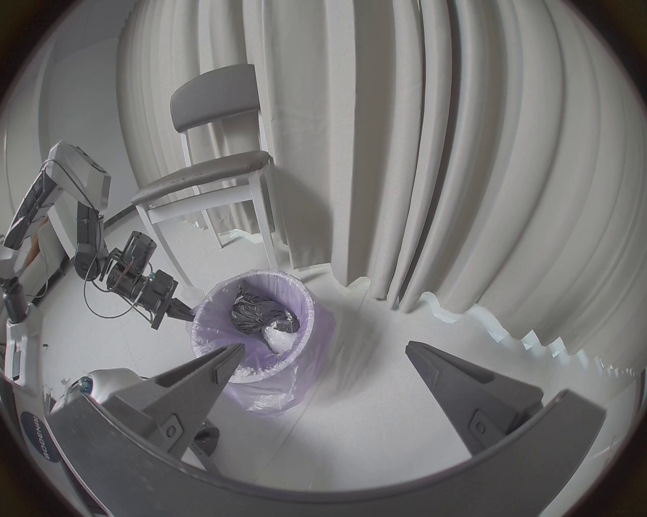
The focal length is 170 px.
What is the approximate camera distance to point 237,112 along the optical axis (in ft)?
1.648

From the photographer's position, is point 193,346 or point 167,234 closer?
point 193,346

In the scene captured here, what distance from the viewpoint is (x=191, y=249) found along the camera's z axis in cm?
86.7

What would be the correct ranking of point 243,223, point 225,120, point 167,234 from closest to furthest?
point 225,120 < point 243,223 < point 167,234

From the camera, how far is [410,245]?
365 millimetres

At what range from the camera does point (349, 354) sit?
0.446 metres

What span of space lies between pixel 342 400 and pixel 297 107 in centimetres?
72.7

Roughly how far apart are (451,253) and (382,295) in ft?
0.786

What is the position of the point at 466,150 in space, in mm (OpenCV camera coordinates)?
(240, -180, 209)

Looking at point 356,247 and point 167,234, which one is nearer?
point 356,247

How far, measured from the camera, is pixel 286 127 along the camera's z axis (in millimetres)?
378

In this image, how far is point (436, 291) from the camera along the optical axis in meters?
0.520

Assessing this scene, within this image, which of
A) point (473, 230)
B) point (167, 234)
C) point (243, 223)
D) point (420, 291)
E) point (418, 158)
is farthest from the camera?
point (167, 234)

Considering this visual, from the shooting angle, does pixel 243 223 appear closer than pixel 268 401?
No

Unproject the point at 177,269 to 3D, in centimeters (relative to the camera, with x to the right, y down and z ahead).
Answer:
(-47.6, 3.4, 47.3)

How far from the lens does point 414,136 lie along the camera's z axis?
0.249 metres

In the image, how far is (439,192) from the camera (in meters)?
0.306

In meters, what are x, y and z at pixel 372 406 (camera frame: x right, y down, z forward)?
(0.118, 0.351, 0.330)

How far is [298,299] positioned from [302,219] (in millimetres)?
305

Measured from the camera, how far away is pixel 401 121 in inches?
9.73

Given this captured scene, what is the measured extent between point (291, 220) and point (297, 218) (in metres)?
0.017

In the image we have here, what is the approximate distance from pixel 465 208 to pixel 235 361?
19.32 inches

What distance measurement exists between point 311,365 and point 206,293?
0.568 meters
